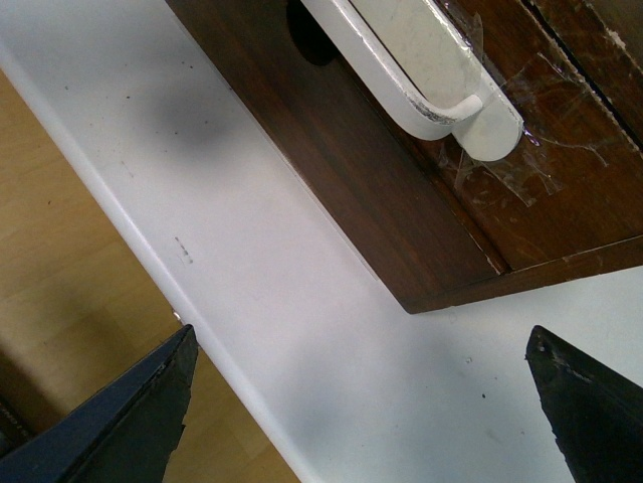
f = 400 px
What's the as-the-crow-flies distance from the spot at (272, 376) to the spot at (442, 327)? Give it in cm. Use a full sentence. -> distance from the spot at (272, 376) to the spot at (442, 327) is roughly 13.9 cm
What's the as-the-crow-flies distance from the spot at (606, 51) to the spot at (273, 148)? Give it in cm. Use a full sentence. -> distance from the spot at (606, 51) to the spot at (273, 148) is roughly 22.5 cm
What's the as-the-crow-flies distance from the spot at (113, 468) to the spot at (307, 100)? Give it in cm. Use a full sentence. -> distance from the spot at (113, 468) to the spot at (307, 100) is roughly 21.5 cm
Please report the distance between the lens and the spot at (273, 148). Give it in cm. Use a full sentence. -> From the lens, the spot at (273, 148) is about 30.9 cm away.
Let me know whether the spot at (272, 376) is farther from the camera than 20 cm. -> Yes
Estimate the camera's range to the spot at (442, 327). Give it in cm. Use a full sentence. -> In this image, the depth of the spot at (442, 327) is roughly 31.5 cm.
